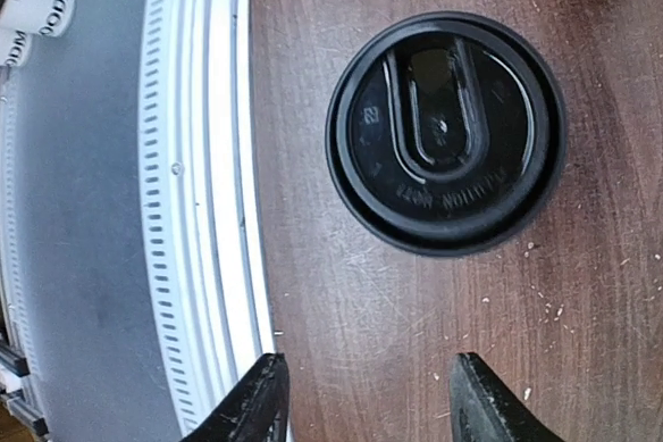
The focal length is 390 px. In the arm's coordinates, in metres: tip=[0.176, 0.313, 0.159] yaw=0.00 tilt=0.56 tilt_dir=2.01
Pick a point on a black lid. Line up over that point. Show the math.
Black lid: pixel (445, 128)
Where the gripper would land: (428, 273)
Offset right in the image ≈ 0.019 m
Offset up in the image ≈ 0.069 m
Image right, in the arm's axes = (cos(yaw), sin(yaw)) = (cos(0.00), sin(0.00)) = (1.000, 0.000)
Image up, in the arm's axes = (-sin(yaw), cos(yaw)) = (0.000, 1.000)
Move = offset right · image right + offset up · image up = 0.019 · (1.000, 0.000) + 0.069 · (0.000, 1.000) = (0.019, 0.069) m
Goal = tip + move = (0.176, 0.313) + (0.019, 0.069) = (0.195, 0.382) m
Length of the move = √(0.019² + 0.069²) = 0.072 m
Lined up to begin with (within 0.02 m)? 0.072 ≥ 0.02, so no
